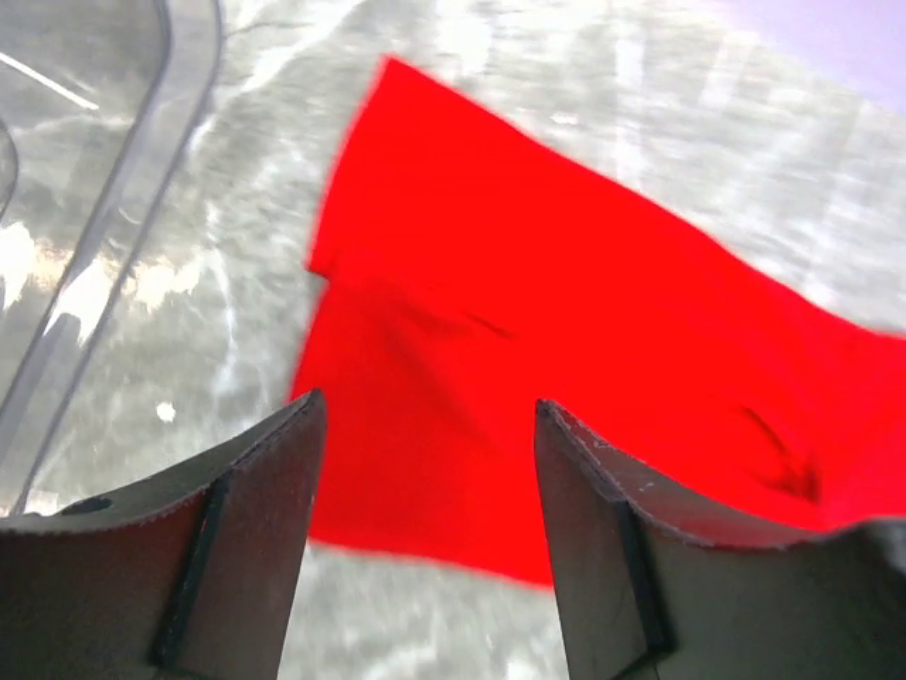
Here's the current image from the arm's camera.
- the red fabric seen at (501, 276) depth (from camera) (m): 0.291
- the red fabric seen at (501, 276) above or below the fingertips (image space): above
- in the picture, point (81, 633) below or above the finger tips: below
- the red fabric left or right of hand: right
